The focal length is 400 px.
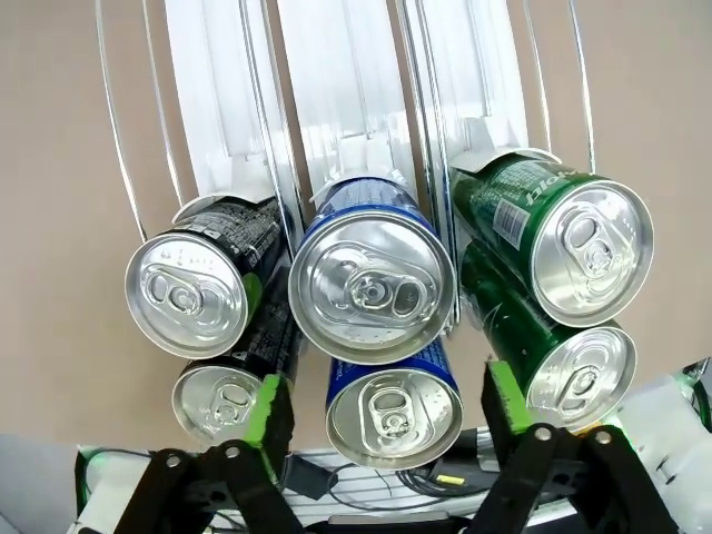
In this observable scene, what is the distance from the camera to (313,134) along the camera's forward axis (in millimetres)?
233

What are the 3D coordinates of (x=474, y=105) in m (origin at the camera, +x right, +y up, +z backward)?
(0.073, 0.102, -0.225)

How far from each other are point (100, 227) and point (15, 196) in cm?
10.3

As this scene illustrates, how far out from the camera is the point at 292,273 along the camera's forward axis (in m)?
0.121

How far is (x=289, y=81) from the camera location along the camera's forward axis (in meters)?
0.223

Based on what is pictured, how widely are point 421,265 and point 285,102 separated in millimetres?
159

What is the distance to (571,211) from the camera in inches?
4.49

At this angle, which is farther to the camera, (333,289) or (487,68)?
(487,68)

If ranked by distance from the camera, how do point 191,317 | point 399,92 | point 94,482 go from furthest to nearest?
point 94,482, point 399,92, point 191,317

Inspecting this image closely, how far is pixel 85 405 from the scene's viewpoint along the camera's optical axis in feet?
1.077

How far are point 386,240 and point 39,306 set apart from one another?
0.345m

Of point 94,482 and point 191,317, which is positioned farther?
point 94,482

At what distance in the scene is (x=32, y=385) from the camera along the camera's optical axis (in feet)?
1.063

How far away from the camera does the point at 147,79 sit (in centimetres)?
22.4

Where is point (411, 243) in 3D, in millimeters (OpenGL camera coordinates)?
(17, 9, -119)

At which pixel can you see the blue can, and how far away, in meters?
(395, 417), 0.139 meters

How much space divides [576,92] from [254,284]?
0.238 metres

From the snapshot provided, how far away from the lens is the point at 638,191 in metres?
0.249
